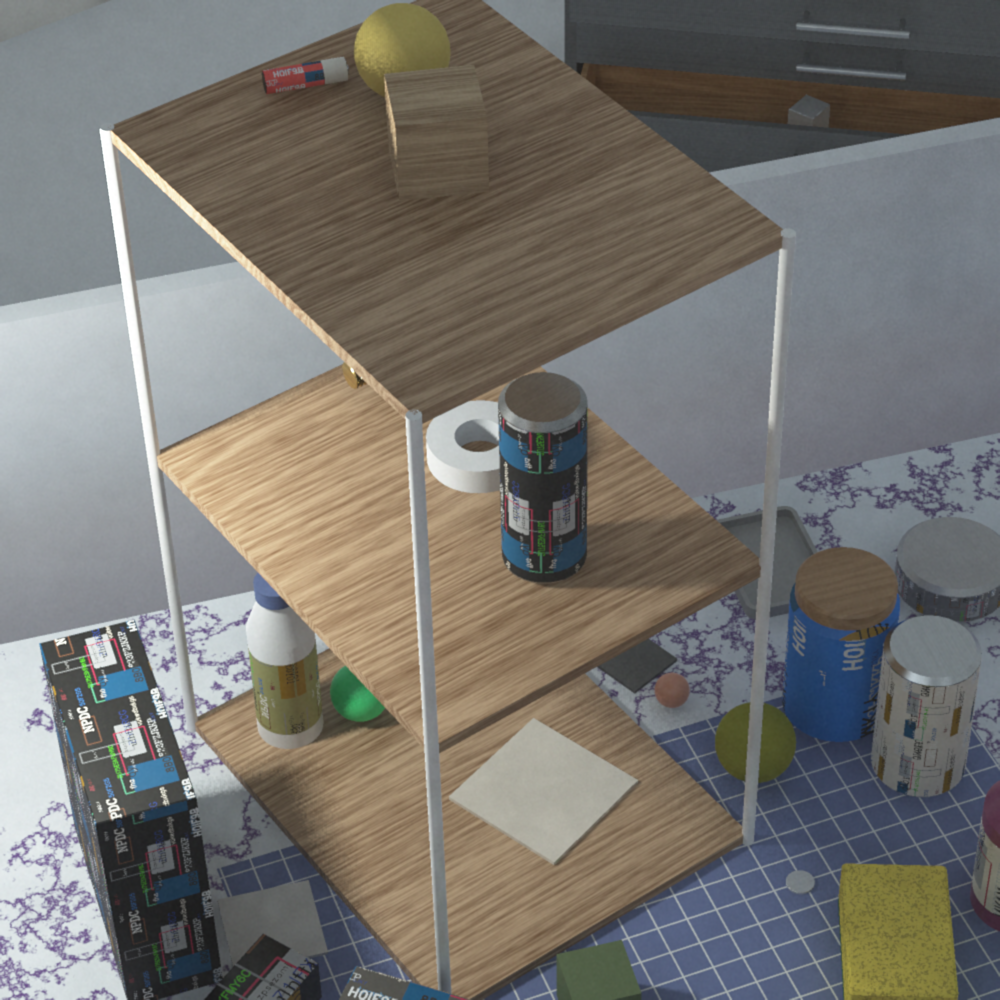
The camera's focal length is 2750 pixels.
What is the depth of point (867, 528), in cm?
212.0
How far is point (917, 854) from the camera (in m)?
1.886
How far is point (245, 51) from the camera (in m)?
3.947
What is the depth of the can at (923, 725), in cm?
200.6
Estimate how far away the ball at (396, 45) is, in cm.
160.9
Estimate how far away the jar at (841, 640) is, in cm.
200.3
